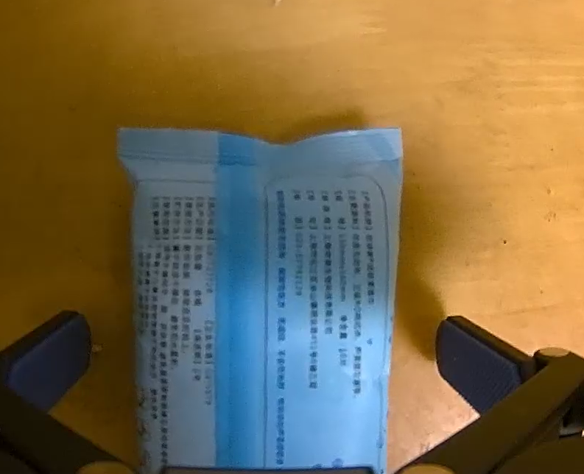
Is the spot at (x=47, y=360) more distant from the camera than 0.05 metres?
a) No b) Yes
b) Yes
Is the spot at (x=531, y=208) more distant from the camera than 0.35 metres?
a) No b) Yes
a) No
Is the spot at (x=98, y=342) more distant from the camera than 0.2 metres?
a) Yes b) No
b) No
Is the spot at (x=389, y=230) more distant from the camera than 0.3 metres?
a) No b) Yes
a) No
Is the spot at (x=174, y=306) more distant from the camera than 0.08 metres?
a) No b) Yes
b) Yes
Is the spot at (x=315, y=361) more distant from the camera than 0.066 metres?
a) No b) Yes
b) Yes
